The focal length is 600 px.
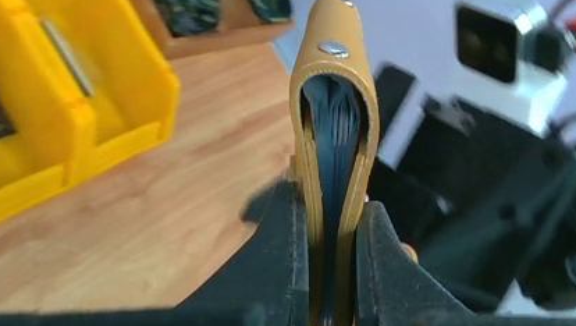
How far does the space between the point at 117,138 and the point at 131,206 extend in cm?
7.5

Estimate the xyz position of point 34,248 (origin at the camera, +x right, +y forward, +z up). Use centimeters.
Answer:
(-20.8, 51.9, -7.0)

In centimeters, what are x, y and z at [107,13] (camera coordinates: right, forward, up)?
(-17.6, 59.8, 14.8)

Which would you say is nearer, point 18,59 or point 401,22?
point 18,59

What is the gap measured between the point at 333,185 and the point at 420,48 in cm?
80.3

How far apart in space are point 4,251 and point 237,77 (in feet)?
1.268

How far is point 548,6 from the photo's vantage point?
77.3 centimetres

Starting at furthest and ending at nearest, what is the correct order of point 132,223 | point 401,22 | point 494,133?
point 401,22 > point 132,223 > point 494,133

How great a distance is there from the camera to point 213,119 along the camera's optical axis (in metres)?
0.738

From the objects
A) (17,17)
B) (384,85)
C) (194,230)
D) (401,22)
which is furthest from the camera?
(401,22)

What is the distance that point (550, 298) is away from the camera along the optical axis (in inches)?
14.91

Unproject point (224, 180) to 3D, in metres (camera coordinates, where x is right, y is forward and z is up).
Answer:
(-0.072, 0.711, -0.019)

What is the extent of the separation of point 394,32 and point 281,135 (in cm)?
24.2

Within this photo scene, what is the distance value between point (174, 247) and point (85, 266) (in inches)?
3.95

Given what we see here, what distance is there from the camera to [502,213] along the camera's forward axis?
0.263 meters

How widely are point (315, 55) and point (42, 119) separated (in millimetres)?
451

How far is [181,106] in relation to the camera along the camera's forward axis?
2.313 ft

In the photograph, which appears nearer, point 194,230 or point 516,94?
point 516,94

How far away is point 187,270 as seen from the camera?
2.047 feet

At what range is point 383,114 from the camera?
316 millimetres

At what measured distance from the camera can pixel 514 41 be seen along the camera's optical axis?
28.3cm

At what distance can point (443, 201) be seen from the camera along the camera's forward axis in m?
0.304

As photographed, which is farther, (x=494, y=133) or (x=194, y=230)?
(x=194, y=230)
